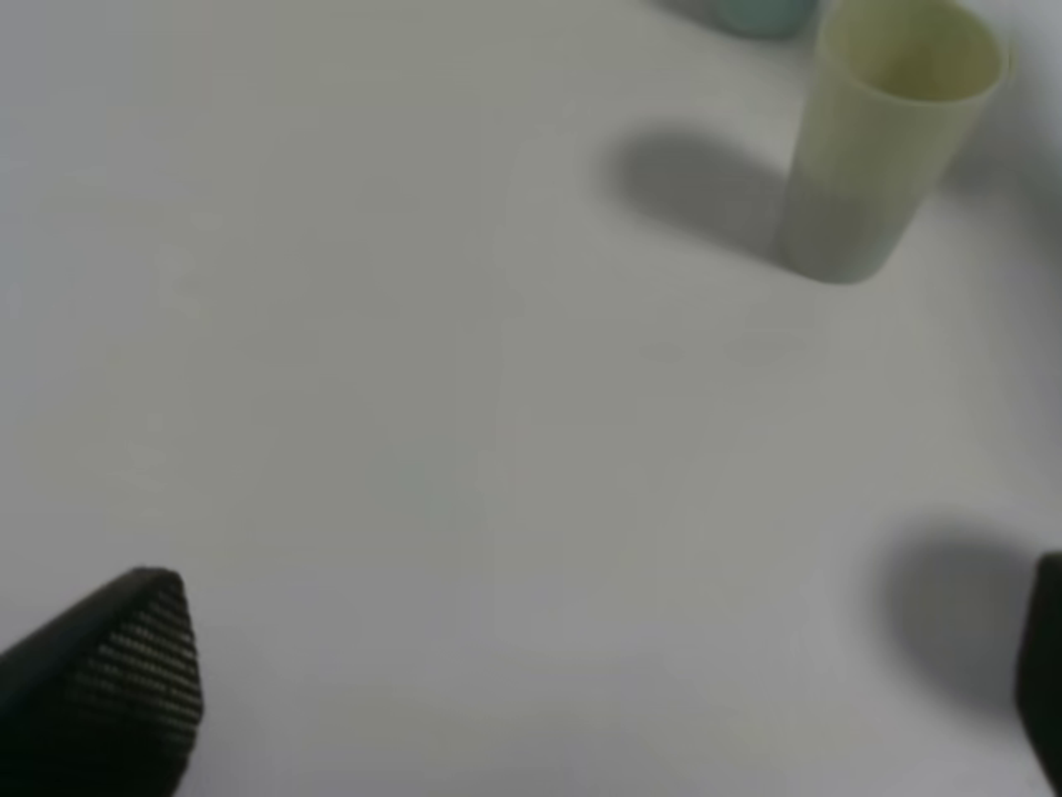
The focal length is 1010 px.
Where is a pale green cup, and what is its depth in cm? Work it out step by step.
Position in the image: (872, 140)
Edge pixels: (802, 123), (956, 155)
Apparent size = sqrt((956 - 802)^2 + (155 - 123)^2) = 157 px
Physical size: about 5.2 cm
Distance from the camera = focal length * physical size / apparent size = 1010 * 5.2 / 157 = 33.5 cm
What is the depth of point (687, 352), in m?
0.376
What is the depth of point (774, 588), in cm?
31.4
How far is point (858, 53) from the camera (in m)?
0.358
